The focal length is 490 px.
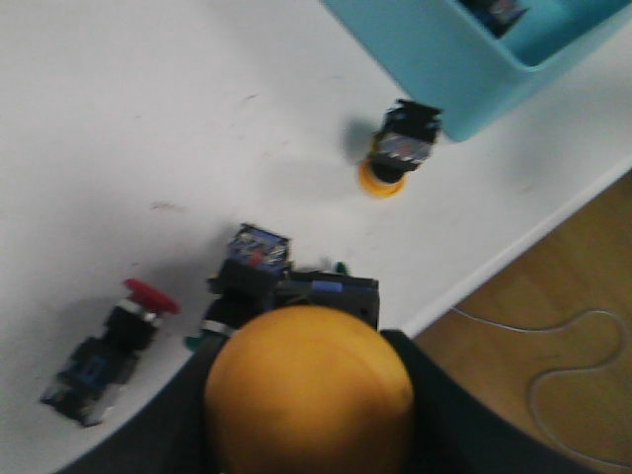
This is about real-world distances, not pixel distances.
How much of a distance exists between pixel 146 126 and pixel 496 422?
0.306 metres

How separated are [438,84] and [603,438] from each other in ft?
3.642

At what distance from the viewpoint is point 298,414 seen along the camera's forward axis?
0.082 metres

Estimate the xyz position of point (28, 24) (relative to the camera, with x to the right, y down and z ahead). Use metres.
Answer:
(-0.200, -0.134, 0.341)

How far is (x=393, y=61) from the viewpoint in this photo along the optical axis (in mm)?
388

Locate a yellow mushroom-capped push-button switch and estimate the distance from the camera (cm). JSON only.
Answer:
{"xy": [308, 396], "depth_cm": 8.3}

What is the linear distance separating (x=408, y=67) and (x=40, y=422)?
330mm

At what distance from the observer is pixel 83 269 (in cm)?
28.8

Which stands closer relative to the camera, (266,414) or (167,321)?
(266,414)

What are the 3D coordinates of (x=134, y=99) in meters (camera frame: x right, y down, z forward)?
(-0.124, -0.081, 0.336)

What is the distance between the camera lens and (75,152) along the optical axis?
315 millimetres

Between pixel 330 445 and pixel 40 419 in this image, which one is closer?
pixel 330 445

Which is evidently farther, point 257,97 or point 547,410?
point 547,410

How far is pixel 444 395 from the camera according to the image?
0.273 ft

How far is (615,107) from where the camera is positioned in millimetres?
430

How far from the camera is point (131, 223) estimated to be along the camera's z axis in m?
0.304

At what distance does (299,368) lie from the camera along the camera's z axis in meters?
0.085

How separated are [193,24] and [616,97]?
14.42 inches
